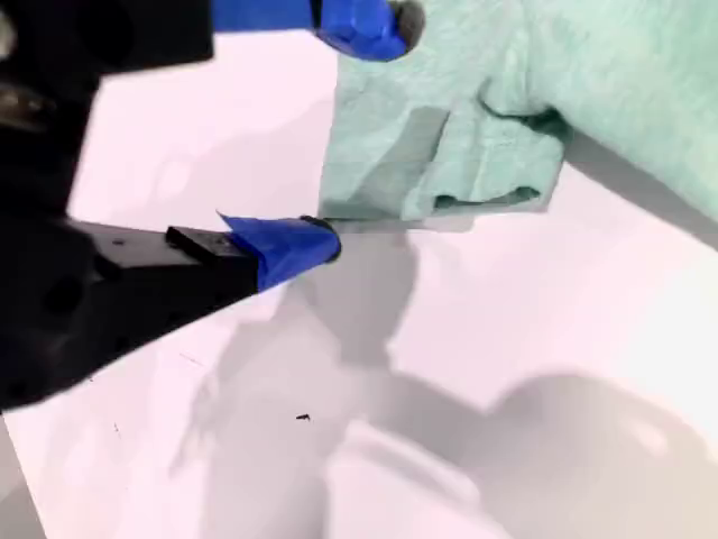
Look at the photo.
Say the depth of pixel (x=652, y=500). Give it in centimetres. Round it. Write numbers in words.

Eight centimetres

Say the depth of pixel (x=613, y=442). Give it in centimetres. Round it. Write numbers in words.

Nine centimetres

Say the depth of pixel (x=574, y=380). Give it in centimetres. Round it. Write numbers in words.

Nine centimetres

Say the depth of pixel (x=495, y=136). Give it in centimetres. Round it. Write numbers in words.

Eleven centimetres

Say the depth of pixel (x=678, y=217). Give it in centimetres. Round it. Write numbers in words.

Nine centimetres

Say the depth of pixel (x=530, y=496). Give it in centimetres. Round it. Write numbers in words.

Nine centimetres

